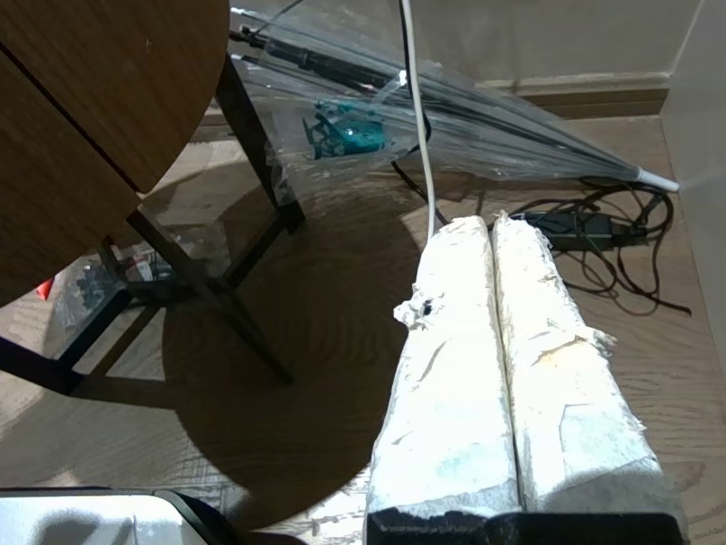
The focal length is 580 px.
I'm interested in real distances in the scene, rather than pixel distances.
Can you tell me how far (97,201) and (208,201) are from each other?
0.553 meters

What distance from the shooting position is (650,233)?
0.718 metres

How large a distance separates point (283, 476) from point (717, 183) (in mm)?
610

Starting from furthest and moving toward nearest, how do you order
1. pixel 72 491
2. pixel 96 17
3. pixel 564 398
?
pixel 72 491 → pixel 96 17 → pixel 564 398

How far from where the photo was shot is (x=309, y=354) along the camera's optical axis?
74.2 centimetres

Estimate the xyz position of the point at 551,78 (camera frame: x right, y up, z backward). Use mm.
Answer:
(258, 266, -764)

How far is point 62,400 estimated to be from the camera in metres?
0.772

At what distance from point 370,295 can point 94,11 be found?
0.530 metres

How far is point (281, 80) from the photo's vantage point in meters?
0.720

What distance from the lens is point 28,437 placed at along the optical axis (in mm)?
760

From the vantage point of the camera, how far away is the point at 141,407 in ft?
2.465

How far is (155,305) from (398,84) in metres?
0.431

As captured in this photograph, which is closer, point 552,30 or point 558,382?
point 558,382

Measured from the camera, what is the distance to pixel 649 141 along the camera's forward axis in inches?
30.57

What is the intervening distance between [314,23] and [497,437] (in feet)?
2.322

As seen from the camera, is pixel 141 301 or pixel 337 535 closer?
pixel 337 535

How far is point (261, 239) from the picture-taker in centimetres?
78.5

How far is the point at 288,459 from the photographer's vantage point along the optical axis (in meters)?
0.694

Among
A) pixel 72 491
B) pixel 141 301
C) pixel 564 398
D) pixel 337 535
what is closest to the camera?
pixel 564 398

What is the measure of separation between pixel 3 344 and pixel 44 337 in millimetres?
169

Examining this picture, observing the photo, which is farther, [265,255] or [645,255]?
[265,255]

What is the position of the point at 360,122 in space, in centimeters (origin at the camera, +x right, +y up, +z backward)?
(-0.3, 18.1, -70.5)

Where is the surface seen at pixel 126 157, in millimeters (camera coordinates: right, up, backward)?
(-123, 60, -317)
